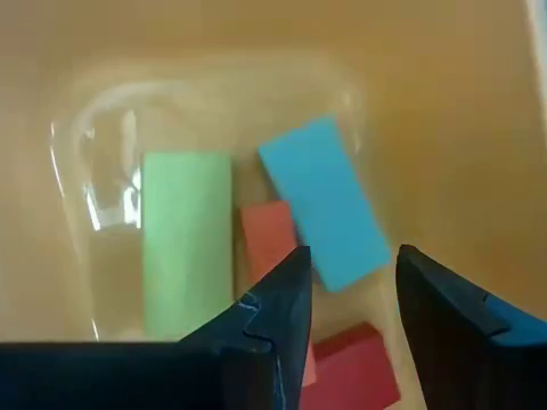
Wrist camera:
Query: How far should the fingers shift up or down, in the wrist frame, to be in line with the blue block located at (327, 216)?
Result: up 0.9 cm
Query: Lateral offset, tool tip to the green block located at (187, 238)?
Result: left 5.5 cm
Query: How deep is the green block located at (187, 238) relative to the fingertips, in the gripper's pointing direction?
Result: 1.0 cm
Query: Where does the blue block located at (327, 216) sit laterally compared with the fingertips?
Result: left 1.1 cm
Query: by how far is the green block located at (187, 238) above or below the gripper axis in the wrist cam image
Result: up 0.5 cm
